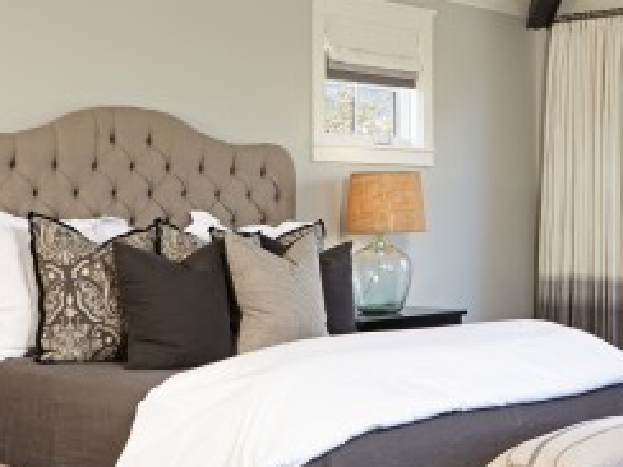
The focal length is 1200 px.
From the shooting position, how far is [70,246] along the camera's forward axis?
4661 mm

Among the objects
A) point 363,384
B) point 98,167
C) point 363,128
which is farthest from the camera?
point 363,128

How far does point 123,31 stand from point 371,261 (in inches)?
66.7

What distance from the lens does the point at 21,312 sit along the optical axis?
4674mm

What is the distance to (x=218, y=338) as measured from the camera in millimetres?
4311

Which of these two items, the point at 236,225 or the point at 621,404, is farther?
the point at 236,225

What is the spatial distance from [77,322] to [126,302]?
25cm

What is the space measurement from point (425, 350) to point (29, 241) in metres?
1.75

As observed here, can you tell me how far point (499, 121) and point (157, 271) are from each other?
11.5 ft

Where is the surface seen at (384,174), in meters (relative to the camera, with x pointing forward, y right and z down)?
(6.08, 0.37, -0.30)

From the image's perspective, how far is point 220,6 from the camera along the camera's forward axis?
229 inches

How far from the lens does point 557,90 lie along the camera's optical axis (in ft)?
23.9

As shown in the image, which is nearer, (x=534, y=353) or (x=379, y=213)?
(x=534, y=353)

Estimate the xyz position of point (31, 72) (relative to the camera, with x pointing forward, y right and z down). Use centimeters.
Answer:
(510, -114, -66)

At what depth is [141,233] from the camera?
4.85 metres

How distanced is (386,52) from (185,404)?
11.4 feet

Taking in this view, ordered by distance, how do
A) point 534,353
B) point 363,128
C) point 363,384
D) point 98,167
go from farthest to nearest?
point 363,128
point 98,167
point 534,353
point 363,384

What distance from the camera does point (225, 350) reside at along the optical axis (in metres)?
4.32

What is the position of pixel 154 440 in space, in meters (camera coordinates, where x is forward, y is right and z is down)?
(3.54, -0.44, 0.59)

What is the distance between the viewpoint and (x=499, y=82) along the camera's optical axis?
7288 millimetres

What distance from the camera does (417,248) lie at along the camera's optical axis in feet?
22.3

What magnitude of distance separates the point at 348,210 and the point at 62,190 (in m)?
1.62

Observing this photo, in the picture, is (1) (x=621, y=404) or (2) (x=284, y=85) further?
(2) (x=284, y=85)
